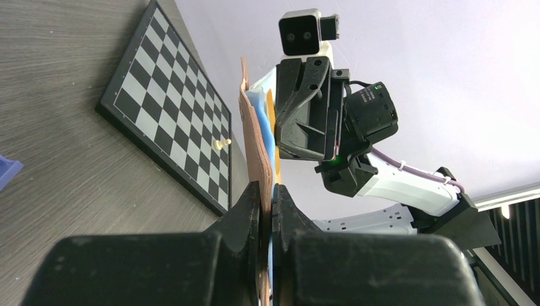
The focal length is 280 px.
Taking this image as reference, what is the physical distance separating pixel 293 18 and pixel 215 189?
1.075 feet

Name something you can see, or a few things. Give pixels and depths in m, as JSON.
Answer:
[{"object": "small pawn", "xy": [221, 144], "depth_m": 0.565}]

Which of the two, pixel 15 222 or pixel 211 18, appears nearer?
pixel 15 222

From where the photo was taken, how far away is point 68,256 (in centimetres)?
3.2

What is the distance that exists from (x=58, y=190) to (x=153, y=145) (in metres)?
0.136

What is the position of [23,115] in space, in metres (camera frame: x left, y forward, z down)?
(0.217, 0.240, -0.034)

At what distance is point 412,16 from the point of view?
0.658 metres

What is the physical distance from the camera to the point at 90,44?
34.4cm

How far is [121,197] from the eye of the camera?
0.316 metres

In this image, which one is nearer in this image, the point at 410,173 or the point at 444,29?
the point at 410,173

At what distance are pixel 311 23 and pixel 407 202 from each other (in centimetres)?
32.6

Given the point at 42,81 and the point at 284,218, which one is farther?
the point at 42,81

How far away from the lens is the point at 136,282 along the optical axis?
3.0 centimetres

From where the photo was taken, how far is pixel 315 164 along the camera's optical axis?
2.692 ft

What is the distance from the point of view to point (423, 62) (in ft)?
2.280

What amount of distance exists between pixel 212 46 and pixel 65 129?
0.506 metres

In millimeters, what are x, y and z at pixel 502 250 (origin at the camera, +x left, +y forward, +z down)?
(-3152, 3681, 1315)

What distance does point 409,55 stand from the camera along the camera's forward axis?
69.1cm
